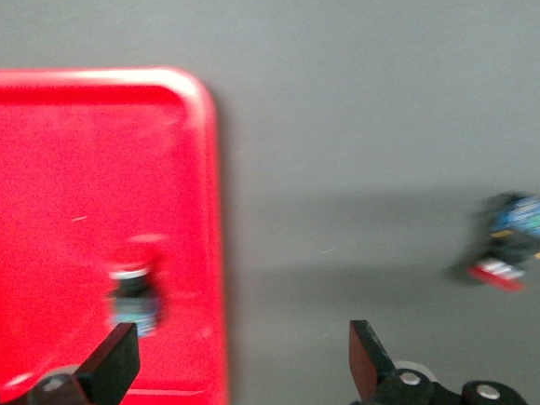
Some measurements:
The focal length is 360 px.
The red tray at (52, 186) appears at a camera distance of 32.1cm.
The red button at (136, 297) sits 31.2cm from the camera.
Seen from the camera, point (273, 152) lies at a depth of 30.8cm.
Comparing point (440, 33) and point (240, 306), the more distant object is point (240, 306).
